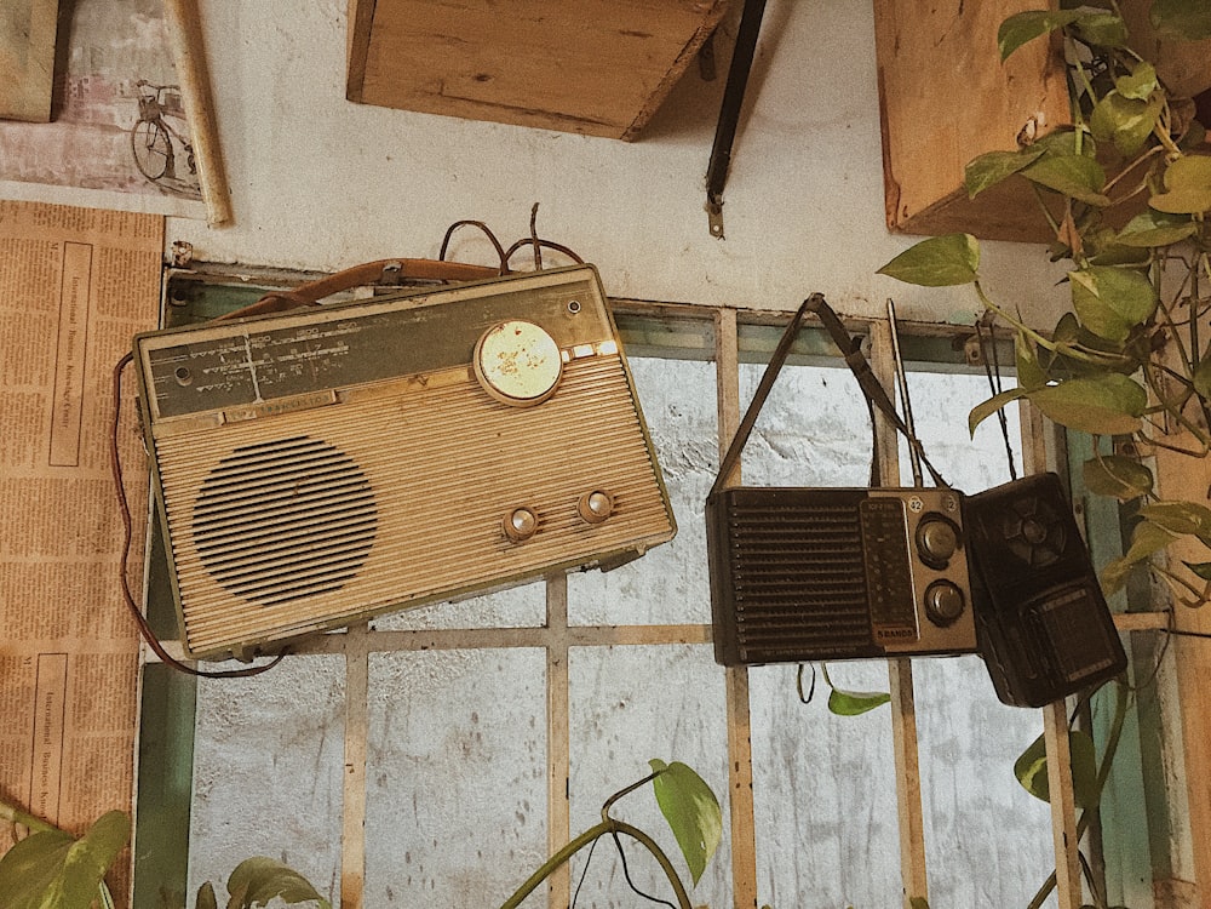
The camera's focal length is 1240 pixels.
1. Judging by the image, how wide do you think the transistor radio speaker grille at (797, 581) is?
Around 8 centimetres across.
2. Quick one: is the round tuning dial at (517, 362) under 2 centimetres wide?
Nope
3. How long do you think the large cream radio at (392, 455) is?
My estimate is 25 centimetres.
